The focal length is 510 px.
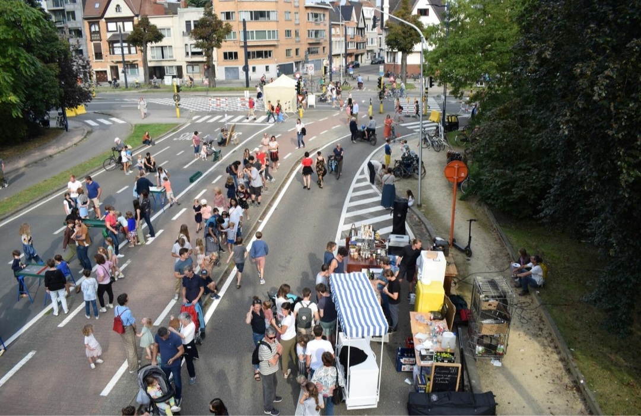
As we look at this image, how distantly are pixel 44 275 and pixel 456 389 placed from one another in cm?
1098

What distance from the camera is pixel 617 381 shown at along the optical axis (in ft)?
34.8

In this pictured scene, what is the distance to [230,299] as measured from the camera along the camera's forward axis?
45.1ft

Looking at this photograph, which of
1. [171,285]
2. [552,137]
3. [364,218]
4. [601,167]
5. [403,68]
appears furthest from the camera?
[403,68]

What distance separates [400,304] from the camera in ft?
44.9

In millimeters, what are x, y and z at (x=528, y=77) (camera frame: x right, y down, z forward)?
(5640, -3540, 13695)

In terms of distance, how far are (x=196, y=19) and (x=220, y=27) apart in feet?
56.7

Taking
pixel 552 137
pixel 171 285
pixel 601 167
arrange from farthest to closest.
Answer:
1. pixel 171 285
2. pixel 552 137
3. pixel 601 167

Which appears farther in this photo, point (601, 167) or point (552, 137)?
point (552, 137)

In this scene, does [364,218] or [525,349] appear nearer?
[525,349]

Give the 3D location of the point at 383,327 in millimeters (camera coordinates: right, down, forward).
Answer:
(1193, 2251, 9531)

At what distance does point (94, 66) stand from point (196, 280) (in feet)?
260

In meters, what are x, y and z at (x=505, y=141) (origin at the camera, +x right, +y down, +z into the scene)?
(6.95, -2.50, 18.98)

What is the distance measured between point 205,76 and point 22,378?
70626 mm

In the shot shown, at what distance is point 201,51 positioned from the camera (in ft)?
245

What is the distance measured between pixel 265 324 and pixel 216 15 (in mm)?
62283

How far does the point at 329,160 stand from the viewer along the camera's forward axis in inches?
995

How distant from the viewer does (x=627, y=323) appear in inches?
392

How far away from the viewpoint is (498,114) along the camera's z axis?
69.5ft

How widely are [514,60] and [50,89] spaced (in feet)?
92.7

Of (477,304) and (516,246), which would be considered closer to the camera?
(477,304)

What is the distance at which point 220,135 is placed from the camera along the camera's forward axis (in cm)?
3175

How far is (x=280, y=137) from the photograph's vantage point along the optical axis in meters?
33.8
